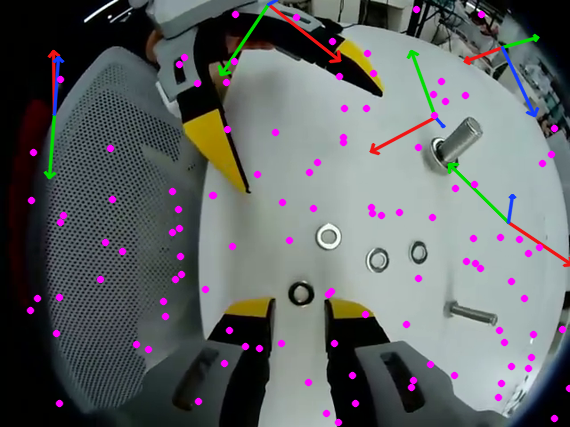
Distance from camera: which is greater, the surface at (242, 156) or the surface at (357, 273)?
It's the surface at (242, 156).

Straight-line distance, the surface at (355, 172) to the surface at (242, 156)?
Close to 99 mm.

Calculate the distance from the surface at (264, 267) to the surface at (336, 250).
Around 55 mm.

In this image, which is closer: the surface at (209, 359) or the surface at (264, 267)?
The surface at (209, 359), it seems.

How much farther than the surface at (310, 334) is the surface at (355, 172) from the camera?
It's 23 mm deeper.

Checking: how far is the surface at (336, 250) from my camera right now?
134 mm from the camera.

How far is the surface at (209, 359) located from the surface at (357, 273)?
Roughly 112 mm.

